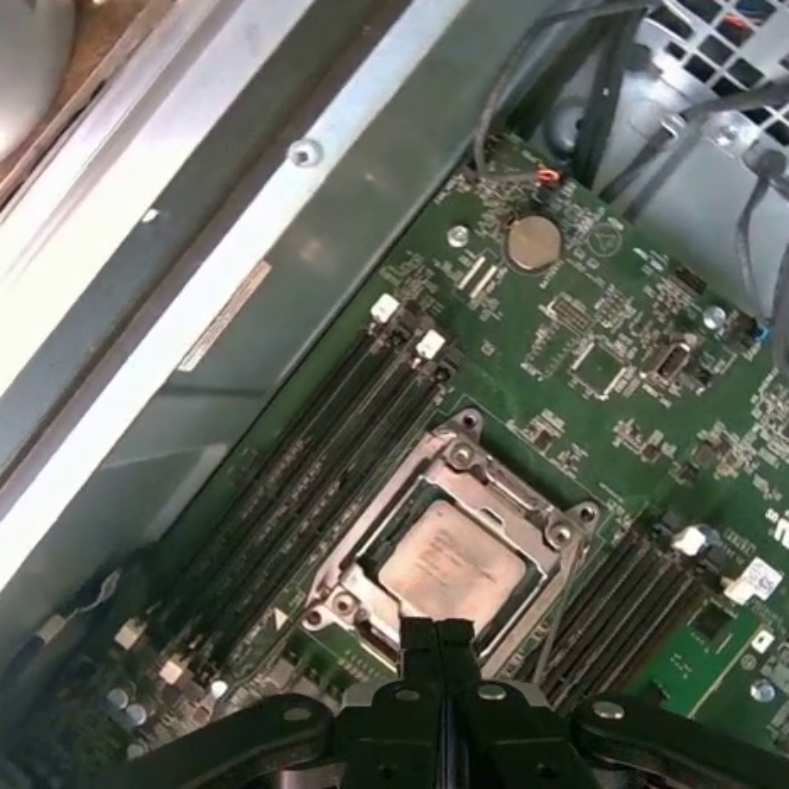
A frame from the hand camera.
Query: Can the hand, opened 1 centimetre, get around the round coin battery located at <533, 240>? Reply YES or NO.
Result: NO
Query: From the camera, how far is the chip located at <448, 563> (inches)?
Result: That's 9.5 inches.
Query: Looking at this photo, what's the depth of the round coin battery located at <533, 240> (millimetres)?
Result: Close to 246 millimetres.
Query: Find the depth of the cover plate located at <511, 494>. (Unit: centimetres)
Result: Close to 24.5 centimetres.
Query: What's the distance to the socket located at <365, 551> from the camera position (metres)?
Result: That's 0.248 metres.
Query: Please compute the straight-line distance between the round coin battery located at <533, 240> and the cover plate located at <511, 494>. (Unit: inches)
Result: Close to 3.7 inches.
